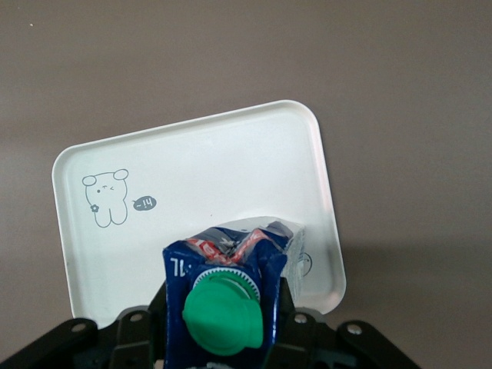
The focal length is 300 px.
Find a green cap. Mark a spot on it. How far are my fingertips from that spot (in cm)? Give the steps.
Where the fingertips would meet: at (228, 294), depth ≈ 16.4 cm
Green cap: at (223, 318), depth ≈ 11.4 cm
Ahead = object depth - fingertip depth = 11.4 - 16.4 = -5.0 cm
Right of the fingertips ≈ 0.1 cm
Down from the fingertips ≈ -0.9 cm
Straight-line distance = sqrt(ahead^2 + right^2 + down^2) = sqrt((-5.0)^2 + 0.1^2 + (-0.9)^2) = 5.1 cm
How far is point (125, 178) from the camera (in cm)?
34.7
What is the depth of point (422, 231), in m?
0.29
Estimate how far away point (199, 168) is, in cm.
33.2
